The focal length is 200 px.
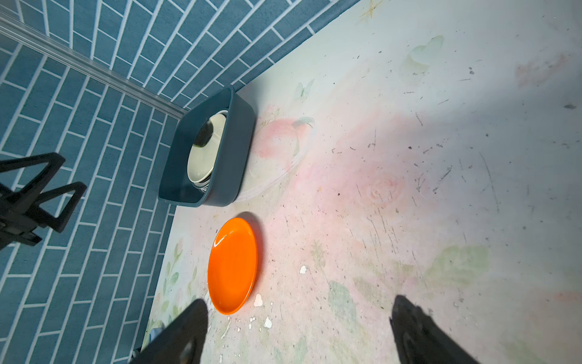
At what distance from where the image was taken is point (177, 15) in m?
0.427

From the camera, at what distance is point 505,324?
0.485 feet

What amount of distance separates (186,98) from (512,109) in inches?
31.11

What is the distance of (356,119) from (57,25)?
28.80 inches

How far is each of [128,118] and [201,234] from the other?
1.514 ft

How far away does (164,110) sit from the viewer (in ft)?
2.363

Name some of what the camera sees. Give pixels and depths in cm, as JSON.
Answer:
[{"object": "orange plate", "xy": [232, 264], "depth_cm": 37.8}, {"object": "dark teal plastic bin", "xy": [234, 151], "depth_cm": 40.2}]

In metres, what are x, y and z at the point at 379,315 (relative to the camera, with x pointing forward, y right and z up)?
(0.204, 0.084, -0.116)

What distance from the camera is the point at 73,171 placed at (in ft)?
1.820

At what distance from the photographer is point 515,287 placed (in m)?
0.149

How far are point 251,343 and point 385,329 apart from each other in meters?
0.211

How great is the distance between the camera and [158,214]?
692 millimetres

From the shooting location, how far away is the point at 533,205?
15.3 cm

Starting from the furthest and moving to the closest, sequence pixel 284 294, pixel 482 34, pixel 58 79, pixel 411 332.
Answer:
pixel 58 79, pixel 284 294, pixel 482 34, pixel 411 332

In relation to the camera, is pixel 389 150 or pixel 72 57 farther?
pixel 72 57

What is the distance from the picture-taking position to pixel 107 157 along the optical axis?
0.608 m

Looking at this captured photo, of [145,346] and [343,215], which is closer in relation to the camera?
[343,215]

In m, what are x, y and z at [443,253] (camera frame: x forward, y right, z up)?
(0.182, 0.132, -0.053)
